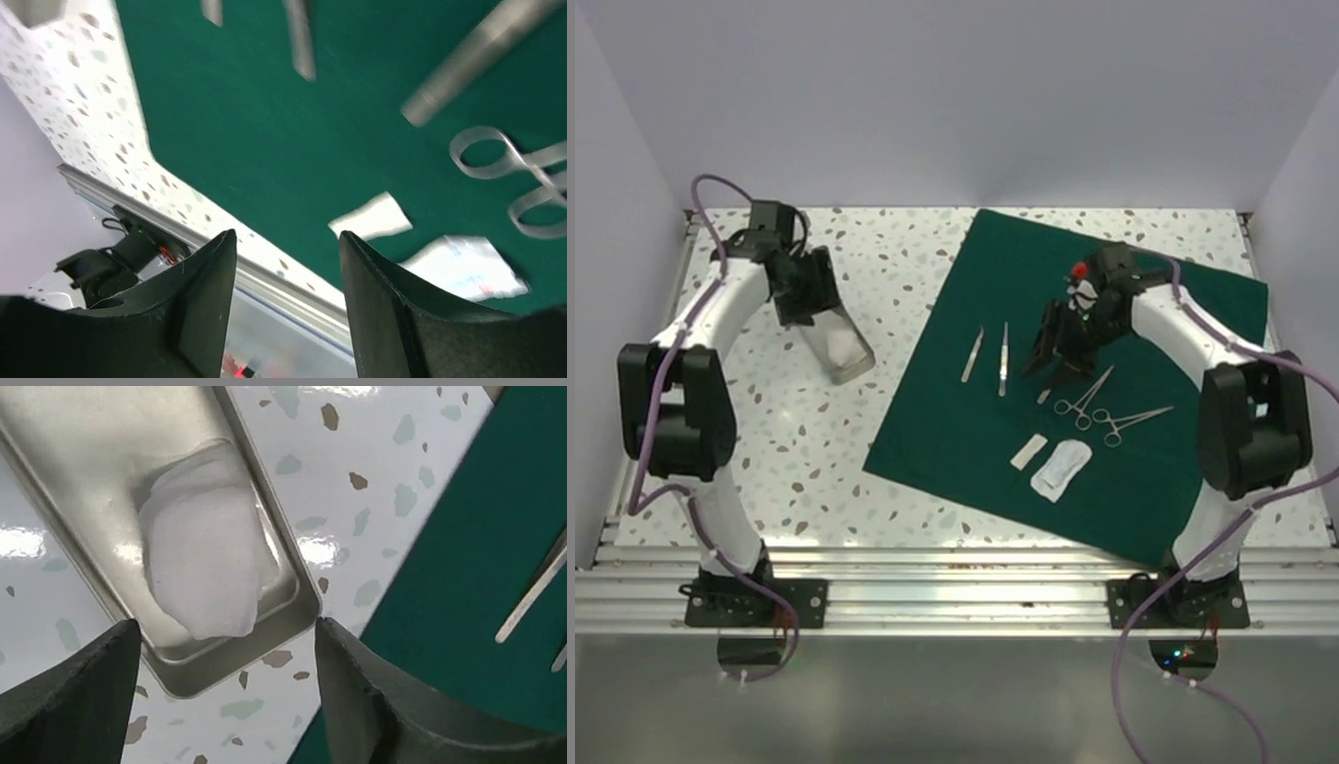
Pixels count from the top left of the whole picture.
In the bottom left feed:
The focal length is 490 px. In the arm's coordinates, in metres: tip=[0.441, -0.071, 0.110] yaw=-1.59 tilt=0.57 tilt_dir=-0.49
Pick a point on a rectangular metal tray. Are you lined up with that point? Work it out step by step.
Rectangular metal tray: pixel (35, 392)
Spot straight below the gripper: (184, 538)
Gap right in the image ≈ -0.057 m
Gap up in the image ≈ 0.064 m
Image right, in the arm's axes = (cos(yaw), sin(yaw)) = (cos(-1.59), sin(-1.59)) = (-0.019, -1.000)
Image up, in the arm's axes = (-sin(yaw), cos(yaw)) = (1.000, -0.019)
Move = gap right · image right + gap up · image up = -0.057 · (-0.019, -1.000) + 0.064 · (1.000, -0.019) = (0.065, 0.056) m
New position = tip + move = (0.441, -0.071) + (0.065, 0.056) = (0.506, -0.015) m
Length of the move = √(0.065² + 0.056²) = 0.086 m
Lined up (within 0.02 m)? 0.086 ≥ 0.02, so no
